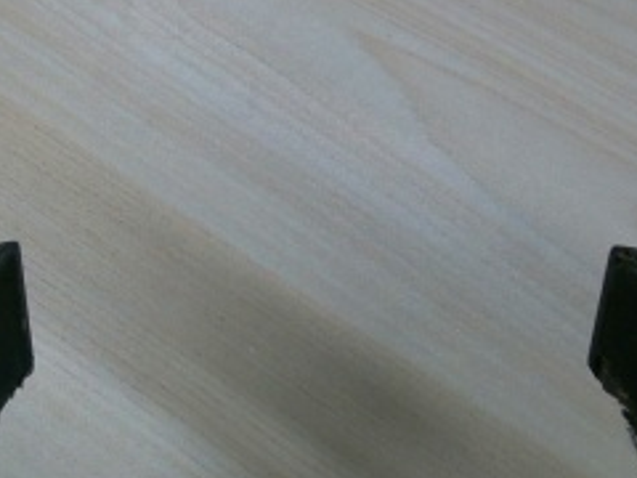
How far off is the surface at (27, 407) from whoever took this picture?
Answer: About 13.6 centimeters
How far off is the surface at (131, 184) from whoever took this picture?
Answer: About 15.0 centimeters
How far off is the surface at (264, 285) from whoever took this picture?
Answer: About 14.7 centimeters
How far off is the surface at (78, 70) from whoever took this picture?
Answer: About 15.6 centimeters
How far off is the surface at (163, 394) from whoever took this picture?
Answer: About 14.0 centimeters
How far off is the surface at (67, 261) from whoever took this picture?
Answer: About 14.5 centimeters
